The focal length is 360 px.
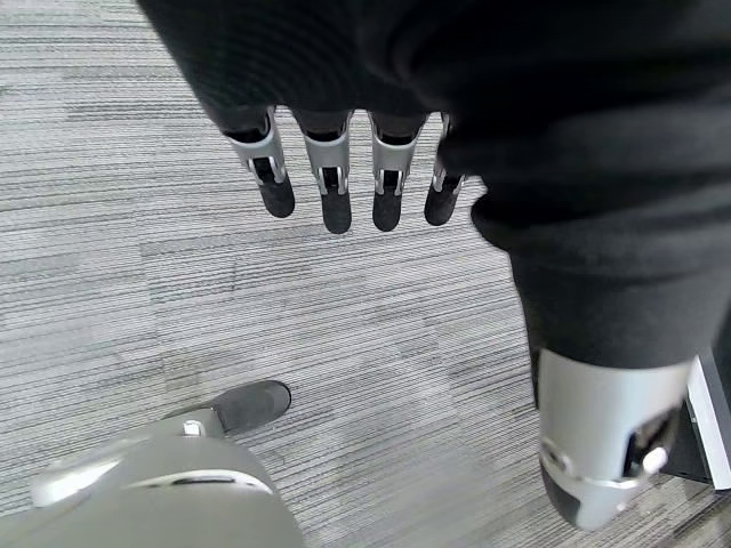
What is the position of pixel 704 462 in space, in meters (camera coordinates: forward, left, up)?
(0.552, -0.514, -0.262)

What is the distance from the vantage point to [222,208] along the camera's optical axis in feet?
1.842

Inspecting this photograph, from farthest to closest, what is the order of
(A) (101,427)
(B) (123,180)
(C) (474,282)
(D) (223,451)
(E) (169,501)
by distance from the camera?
(C) (474,282) → (B) (123,180) → (A) (101,427) → (D) (223,451) → (E) (169,501)

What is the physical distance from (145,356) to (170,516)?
1.437ft

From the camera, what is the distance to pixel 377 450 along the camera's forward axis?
0.573 meters

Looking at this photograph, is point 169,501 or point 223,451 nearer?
point 169,501

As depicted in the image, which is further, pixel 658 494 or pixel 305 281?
pixel 658 494

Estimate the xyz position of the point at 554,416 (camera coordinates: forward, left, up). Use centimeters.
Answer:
(7.7, -3.9, -2.6)

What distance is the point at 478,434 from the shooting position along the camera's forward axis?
0.629m

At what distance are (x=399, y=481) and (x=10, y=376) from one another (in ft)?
1.826

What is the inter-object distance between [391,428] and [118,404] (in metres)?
0.393

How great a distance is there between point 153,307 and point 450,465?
528 millimetres

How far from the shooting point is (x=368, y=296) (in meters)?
0.607

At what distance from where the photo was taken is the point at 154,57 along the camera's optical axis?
1.871 feet

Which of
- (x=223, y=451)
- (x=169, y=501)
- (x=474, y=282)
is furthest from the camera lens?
(x=474, y=282)

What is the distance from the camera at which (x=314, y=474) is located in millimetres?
542

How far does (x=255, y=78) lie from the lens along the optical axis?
0.231ft

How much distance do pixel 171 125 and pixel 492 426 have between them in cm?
73.2

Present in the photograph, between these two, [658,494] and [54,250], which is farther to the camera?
[658,494]

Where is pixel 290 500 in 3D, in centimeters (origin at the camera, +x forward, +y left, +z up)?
(52.7, 12.2, -30.3)

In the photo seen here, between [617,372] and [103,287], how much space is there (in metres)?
0.605

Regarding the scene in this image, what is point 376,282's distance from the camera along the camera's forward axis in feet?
2.020

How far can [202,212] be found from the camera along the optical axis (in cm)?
55.2
